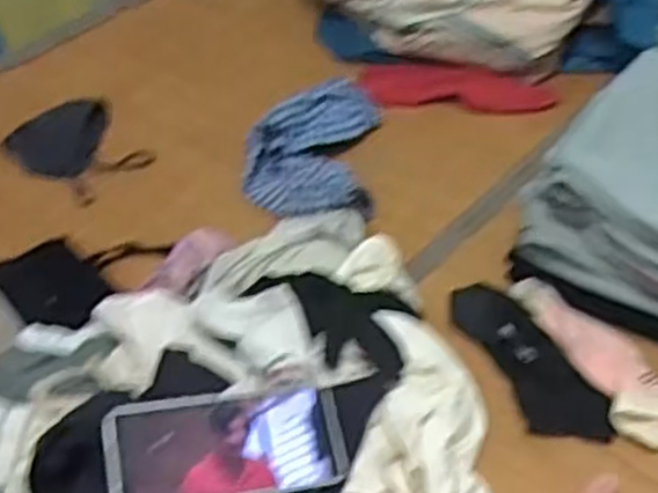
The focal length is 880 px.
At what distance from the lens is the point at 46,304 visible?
85.4cm

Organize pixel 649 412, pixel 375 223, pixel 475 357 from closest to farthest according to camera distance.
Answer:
pixel 649 412 → pixel 475 357 → pixel 375 223

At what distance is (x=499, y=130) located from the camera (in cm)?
102.0

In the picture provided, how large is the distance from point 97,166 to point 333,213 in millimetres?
327

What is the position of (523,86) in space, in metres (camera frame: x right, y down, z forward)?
(0.235, -0.195, 1.065)

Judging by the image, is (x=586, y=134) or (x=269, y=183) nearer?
(x=586, y=134)

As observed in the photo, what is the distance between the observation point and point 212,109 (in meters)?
1.115

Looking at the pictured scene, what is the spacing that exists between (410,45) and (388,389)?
1.774 feet

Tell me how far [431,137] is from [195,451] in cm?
53.8

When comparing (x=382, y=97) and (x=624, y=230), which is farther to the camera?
(x=382, y=97)

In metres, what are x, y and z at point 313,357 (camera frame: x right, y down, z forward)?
(-0.012, 0.087, 0.692)

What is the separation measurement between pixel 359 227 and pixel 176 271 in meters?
0.187

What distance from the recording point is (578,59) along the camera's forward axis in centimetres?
108.7

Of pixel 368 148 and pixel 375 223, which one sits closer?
pixel 375 223

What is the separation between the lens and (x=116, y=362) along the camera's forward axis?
2.501ft

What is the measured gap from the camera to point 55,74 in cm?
119.2

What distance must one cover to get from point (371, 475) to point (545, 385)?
18.6 cm

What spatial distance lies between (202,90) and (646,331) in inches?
24.92

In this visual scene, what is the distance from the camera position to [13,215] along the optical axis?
1062 mm

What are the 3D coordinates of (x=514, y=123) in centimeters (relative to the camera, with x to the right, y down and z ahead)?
(21.6, -14.3, 101.9)

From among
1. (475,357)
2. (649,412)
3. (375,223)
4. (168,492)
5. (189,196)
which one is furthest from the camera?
(189,196)

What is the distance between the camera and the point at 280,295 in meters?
0.704

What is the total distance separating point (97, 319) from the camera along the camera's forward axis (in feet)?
2.628
